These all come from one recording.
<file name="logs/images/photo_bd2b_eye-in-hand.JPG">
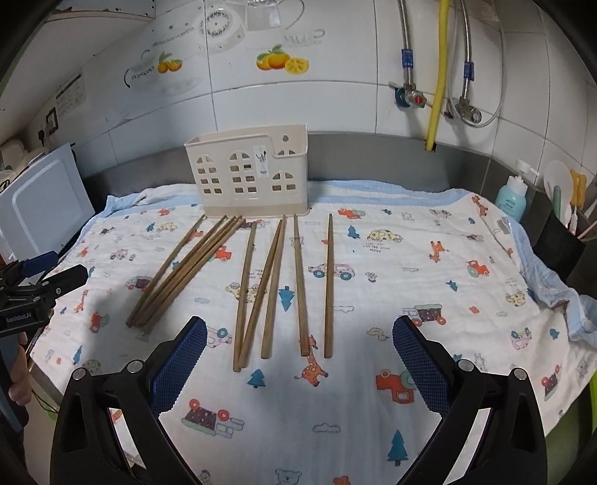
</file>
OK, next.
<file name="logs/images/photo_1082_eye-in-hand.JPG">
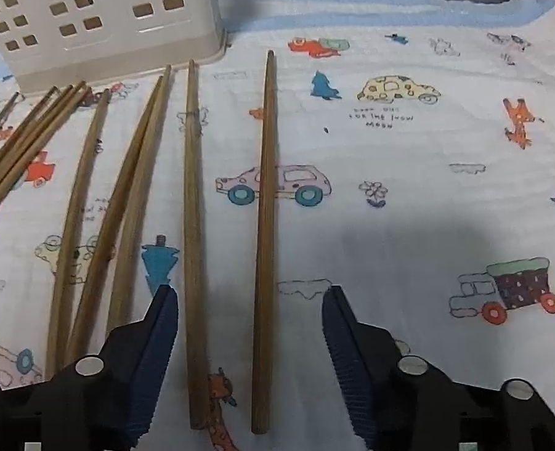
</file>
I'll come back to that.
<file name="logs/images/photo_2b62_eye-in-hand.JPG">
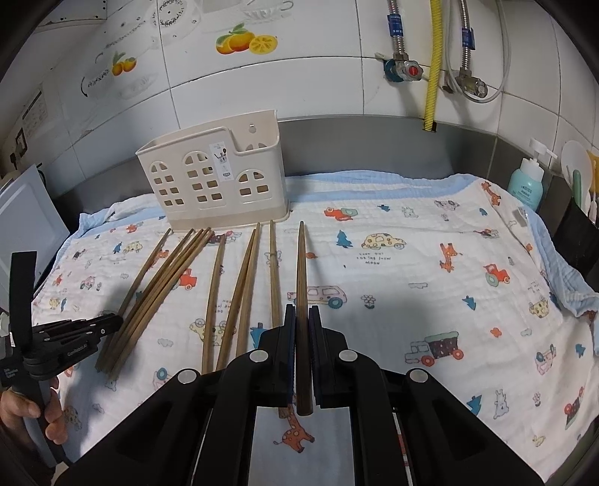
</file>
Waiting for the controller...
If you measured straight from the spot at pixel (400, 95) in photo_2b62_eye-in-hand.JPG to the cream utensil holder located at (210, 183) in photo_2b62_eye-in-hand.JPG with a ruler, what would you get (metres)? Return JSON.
{"value_m": 0.346}
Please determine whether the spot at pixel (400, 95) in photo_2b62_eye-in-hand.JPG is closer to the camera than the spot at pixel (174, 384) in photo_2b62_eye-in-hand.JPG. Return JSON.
{"value": false}
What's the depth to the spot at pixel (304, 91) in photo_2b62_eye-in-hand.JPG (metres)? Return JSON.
{"value_m": 0.308}
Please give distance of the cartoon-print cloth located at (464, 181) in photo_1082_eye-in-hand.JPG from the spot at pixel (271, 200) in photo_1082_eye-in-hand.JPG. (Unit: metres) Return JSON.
{"value_m": 0.100}
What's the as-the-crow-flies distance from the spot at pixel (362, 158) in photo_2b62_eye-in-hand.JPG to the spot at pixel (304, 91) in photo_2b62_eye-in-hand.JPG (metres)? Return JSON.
{"value_m": 0.154}
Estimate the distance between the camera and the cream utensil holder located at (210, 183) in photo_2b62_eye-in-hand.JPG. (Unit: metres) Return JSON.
{"value_m": 0.266}
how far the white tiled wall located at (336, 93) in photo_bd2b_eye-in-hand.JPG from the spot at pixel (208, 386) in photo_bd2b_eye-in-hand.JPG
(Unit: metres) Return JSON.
{"value_m": 0.495}
